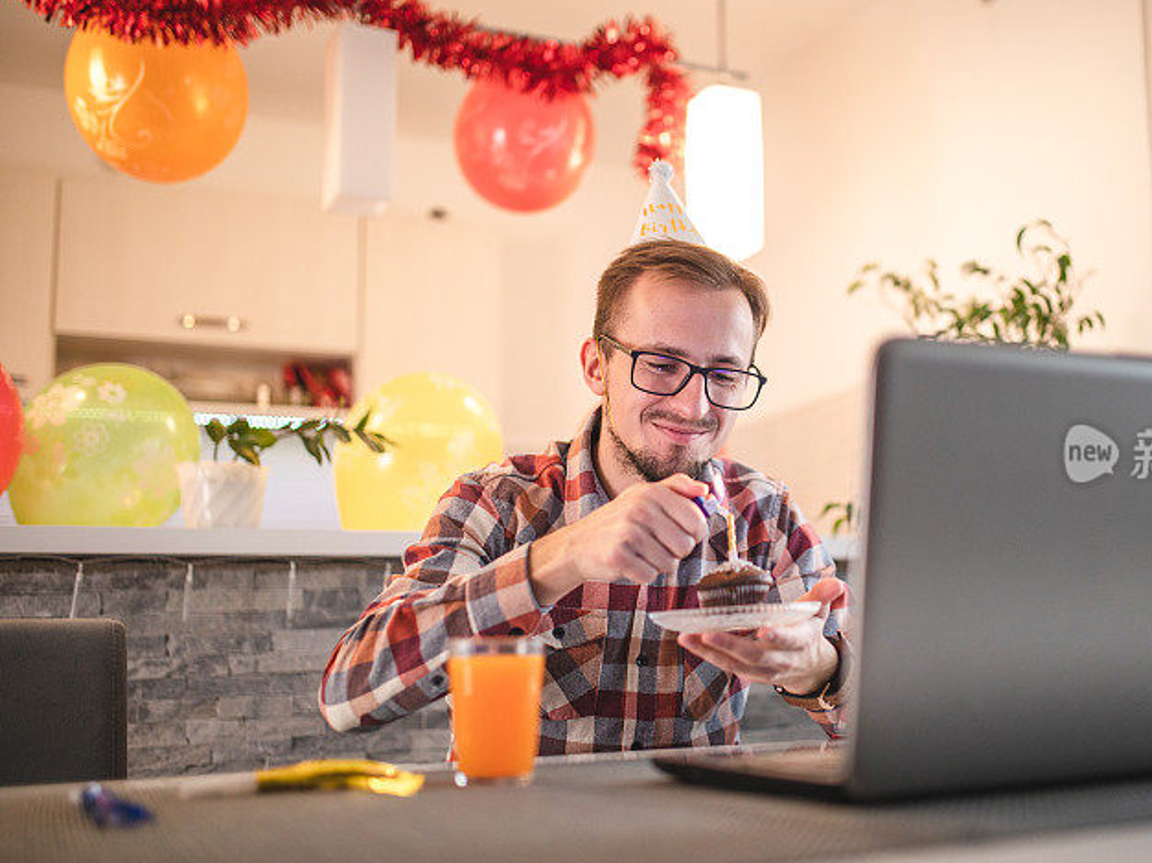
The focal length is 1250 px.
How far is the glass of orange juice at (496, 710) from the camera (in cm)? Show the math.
Edges: (495, 639), (495, 781)
Actual size ≈ 9.9 cm
Size in the image = 781 - 639 = 142 px
Depth = focal length * actual size / size in the image = 1250 * 9.9 / 142 = 87.1 cm
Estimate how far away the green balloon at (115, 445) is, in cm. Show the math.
Edges: (22, 445), (200, 445)
Actual size ≈ 30.8 cm
Size in the image = 200 - 22 = 178 px
Depth = focal length * actual size / size in the image = 1250 * 30.8 / 178 = 216.3 cm
